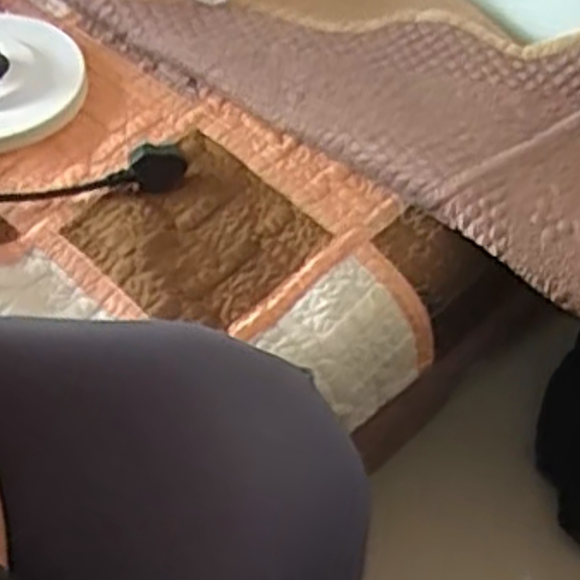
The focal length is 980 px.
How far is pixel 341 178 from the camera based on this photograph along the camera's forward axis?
638 millimetres

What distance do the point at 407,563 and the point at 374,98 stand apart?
0.575 meters

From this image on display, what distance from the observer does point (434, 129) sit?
2.043 feet

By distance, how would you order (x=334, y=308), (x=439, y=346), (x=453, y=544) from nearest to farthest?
(x=334, y=308), (x=439, y=346), (x=453, y=544)

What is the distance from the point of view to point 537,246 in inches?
23.45

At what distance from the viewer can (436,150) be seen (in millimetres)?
610

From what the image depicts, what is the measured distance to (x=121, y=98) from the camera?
2.201 ft

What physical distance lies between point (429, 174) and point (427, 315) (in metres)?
0.090

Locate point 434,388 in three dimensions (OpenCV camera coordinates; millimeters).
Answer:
(105, 71, 706)

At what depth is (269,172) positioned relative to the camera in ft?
2.105

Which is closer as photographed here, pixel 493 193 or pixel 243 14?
pixel 493 193

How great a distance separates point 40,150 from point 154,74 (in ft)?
0.312

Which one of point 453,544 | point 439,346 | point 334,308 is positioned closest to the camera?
point 334,308

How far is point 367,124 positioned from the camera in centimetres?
62.4

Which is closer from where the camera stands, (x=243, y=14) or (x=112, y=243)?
(x=112, y=243)

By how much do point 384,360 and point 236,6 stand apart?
270 millimetres

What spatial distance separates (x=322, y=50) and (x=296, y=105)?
0.042 metres

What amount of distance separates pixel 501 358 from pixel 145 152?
1.163 ft

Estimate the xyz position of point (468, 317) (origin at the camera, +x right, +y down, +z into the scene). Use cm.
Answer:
(12.2, 1.9, 65.9)

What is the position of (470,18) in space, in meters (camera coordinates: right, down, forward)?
(0.123, -0.186, 0.660)

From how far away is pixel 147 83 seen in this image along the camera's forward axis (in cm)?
67.5

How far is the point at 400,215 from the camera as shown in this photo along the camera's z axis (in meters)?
0.627

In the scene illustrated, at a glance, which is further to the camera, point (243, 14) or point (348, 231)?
point (243, 14)
